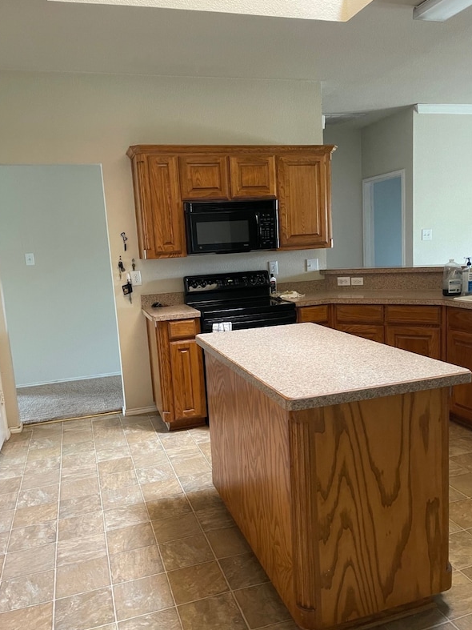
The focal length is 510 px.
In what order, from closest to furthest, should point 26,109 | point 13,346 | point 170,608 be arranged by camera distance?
point 170,608, point 26,109, point 13,346

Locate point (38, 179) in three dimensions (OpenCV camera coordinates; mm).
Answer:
(-1861, -1270, 4805)

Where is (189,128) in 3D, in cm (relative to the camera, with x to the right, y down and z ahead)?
(-36, -142, 388)

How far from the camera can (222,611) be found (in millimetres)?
1793

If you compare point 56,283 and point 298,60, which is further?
point 56,283

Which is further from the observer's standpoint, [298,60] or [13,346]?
[13,346]

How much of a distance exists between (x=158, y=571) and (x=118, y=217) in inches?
100

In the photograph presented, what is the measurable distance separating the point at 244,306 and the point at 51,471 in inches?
68.6

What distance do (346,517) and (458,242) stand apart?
4437 millimetres

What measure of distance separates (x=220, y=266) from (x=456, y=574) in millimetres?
2746

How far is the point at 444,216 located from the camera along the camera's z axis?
521cm

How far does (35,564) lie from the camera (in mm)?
2144

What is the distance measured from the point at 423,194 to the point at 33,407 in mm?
4231

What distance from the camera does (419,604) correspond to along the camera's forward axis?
1.73 metres

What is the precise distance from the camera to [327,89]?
4.30 m

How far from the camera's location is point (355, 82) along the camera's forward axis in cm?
414

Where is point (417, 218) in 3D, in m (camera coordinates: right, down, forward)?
(1.85, -0.98, 5.14)

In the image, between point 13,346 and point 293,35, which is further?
point 13,346

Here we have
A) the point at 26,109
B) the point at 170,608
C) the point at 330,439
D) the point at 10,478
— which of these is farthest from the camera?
the point at 26,109

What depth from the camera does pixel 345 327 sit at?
385 cm

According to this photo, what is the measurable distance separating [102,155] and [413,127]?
3120 mm

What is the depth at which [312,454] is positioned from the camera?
1.53 meters

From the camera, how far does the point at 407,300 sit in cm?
355
